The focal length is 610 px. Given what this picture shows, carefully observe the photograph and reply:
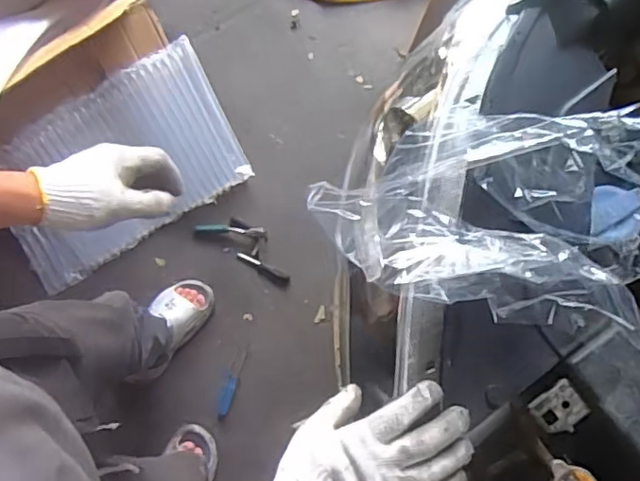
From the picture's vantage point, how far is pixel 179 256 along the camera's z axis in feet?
5.37

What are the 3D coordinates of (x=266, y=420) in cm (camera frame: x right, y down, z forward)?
(-13.6, 45.3, 153.6)

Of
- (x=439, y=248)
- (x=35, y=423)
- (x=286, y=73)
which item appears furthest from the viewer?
(x=286, y=73)

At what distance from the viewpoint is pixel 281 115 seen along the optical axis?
180.0 cm

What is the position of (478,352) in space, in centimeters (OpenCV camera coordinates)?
(15.0, 10.6, 58.5)

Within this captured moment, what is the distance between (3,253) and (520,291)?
1.45m

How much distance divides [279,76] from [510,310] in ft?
4.61

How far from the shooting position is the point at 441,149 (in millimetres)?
588

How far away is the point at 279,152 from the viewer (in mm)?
1722

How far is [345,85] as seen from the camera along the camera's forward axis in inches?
70.66

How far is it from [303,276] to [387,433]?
3.447 feet

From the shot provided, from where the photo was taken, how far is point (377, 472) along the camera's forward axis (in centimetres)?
53.2

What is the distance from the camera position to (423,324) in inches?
23.12

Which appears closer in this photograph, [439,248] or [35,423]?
[35,423]

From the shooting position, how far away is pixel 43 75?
1.50 meters

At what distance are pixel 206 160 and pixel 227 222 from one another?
0.17 meters

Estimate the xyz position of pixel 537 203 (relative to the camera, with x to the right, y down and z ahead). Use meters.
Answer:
(0.212, -0.036, 0.605)

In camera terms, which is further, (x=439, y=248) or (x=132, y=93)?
(x=132, y=93)

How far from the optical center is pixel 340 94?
1791mm

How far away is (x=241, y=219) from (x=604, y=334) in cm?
113.8

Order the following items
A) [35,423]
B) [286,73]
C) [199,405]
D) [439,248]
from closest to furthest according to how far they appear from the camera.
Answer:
[35,423]
[439,248]
[199,405]
[286,73]

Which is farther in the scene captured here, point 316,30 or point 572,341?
point 316,30

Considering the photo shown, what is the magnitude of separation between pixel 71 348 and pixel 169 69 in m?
0.94
